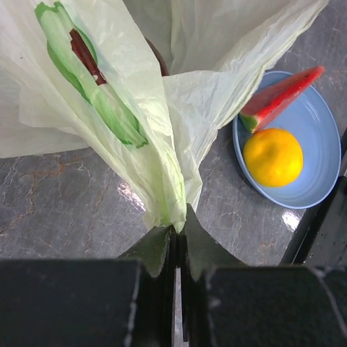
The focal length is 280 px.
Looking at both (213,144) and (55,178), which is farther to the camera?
(213,144)

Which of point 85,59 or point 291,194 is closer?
point 85,59

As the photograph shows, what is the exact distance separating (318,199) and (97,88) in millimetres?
377

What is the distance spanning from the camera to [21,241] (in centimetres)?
27.1

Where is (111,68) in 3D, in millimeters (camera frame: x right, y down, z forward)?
(-28, -48, 131)

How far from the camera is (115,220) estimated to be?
1.013 feet

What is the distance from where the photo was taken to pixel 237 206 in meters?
0.373

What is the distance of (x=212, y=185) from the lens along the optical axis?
363 mm

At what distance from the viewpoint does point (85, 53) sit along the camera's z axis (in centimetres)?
12.8

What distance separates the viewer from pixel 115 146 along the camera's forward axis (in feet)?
0.403

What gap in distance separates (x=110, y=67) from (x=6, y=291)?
0.119 meters

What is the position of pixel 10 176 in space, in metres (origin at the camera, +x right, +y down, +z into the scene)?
(-0.157, 0.002, 0.276)

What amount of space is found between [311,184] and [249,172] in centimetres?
13.5

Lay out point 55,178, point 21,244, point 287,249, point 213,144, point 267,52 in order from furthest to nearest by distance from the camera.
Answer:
point 287,249
point 213,144
point 55,178
point 21,244
point 267,52

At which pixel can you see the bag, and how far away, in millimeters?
(127,87), 140 millimeters

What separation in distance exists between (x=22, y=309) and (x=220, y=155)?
1.165 ft

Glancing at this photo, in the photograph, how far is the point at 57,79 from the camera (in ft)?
0.422

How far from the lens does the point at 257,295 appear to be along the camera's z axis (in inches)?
1.22
